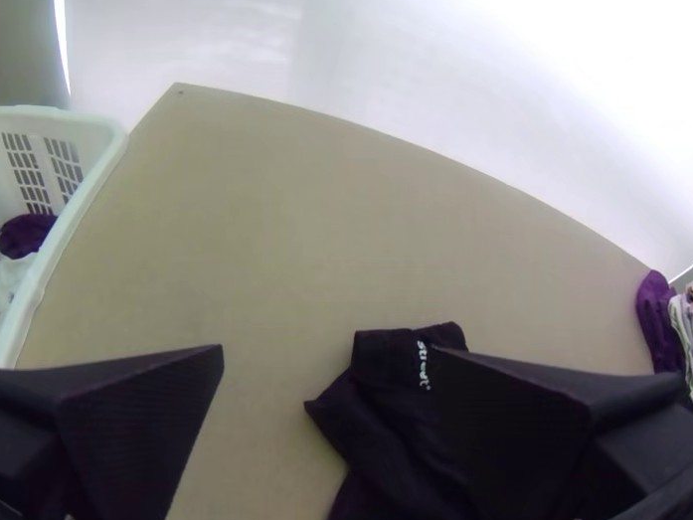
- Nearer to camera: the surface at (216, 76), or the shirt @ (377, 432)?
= shirt @ (377, 432)
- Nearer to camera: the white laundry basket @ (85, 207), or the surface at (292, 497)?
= surface at (292, 497)
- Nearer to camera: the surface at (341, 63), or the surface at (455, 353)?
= surface at (455, 353)
